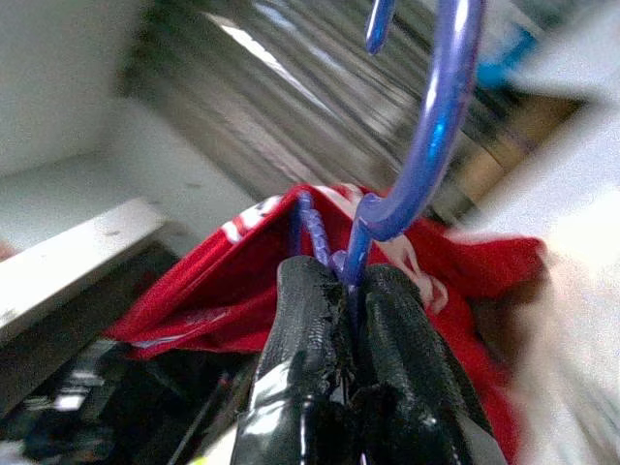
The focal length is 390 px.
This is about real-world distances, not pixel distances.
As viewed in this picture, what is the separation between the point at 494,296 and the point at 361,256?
1.215ft

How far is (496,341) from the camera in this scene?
0.35 m

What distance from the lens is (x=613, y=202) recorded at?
385 mm

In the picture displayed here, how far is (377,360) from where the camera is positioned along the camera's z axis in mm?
64

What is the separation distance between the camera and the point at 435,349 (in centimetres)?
6.5

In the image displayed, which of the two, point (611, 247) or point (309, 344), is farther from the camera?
point (611, 247)

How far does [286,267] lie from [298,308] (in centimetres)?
1.7

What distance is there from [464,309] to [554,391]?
128 mm

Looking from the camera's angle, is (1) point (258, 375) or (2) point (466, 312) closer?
(1) point (258, 375)

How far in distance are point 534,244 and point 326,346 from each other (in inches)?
16.95

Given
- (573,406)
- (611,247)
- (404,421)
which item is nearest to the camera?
(404,421)

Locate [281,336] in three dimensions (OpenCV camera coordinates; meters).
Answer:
(-0.005, 0.018, 0.066)

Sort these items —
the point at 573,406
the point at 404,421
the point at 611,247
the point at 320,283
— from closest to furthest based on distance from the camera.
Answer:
the point at 404,421 < the point at 320,283 < the point at 573,406 < the point at 611,247

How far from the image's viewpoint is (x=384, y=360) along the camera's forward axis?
63 millimetres

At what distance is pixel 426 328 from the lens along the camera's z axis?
70 mm

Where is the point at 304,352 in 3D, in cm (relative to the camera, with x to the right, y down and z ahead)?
(-0.1, 1.9, 6.1)

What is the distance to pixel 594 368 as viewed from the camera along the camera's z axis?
10.20 inches

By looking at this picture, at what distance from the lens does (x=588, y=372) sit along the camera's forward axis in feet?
0.85

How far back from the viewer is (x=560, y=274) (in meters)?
0.35

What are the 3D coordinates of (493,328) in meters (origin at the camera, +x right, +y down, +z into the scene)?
(0.174, 0.092, 0.370)

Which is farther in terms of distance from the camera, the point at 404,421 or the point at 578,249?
the point at 578,249
